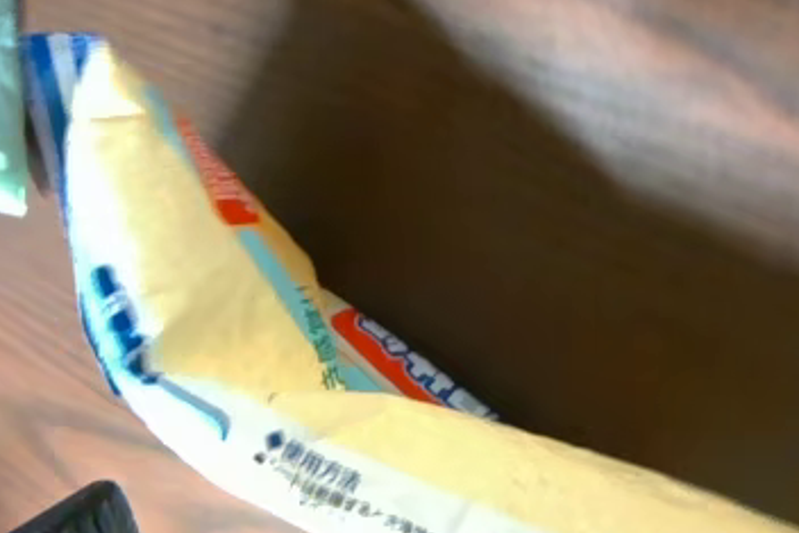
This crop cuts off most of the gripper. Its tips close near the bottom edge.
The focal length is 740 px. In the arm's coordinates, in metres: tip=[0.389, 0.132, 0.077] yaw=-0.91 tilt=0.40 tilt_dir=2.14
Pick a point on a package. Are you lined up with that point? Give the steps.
Package: at (280, 391)
Spot straight below the gripper: (634, 266)
Gap right in the image ≈ -0.050 m
Gap up in the image ≈ -0.008 m
Image right, in the arm's axes = (cos(yaw), sin(yaw)) = (cos(-0.91), sin(-0.91)) = (0.614, -0.790)
Image up, in the arm's axes = (-sin(yaw), cos(yaw)) = (0.790, 0.614)
Move = gap right * image right + gap up * image up = -0.050 * (0.614, -0.790) + (-0.008) * (0.790, 0.614) = (-0.037, 0.035) m
Goal = tip + move = (0.389, 0.132) + (-0.037, 0.035) = (0.352, 0.167) m
Length of the move = sqrt((-0.037)^2 + 0.035^2) = 0.051 m
Lined up (within 0.02 m)? 0.051 >= 0.02, so no
